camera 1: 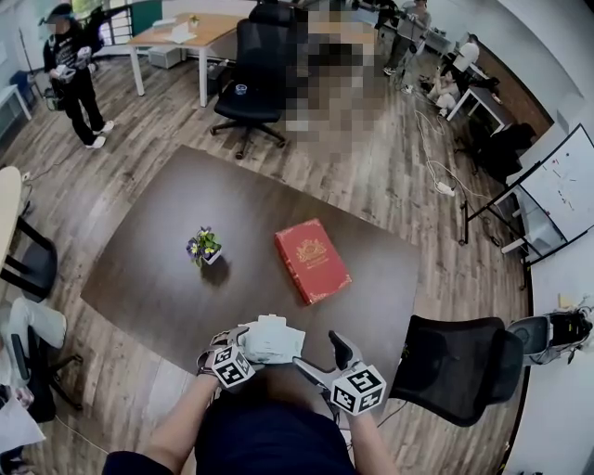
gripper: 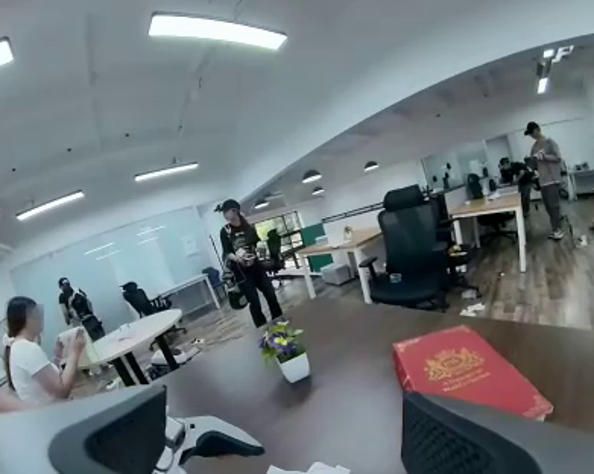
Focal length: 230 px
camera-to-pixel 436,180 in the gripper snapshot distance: 5.7 meters
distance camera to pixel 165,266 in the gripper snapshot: 4.7 meters
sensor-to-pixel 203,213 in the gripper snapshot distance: 5.5 meters
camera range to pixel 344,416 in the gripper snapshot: 0.3 meters
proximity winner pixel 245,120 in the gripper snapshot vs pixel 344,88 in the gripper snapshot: Pixel 344,88 in the gripper snapshot
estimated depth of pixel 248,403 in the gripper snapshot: 0.4 meters
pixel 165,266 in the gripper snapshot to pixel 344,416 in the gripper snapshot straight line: 5.4 meters
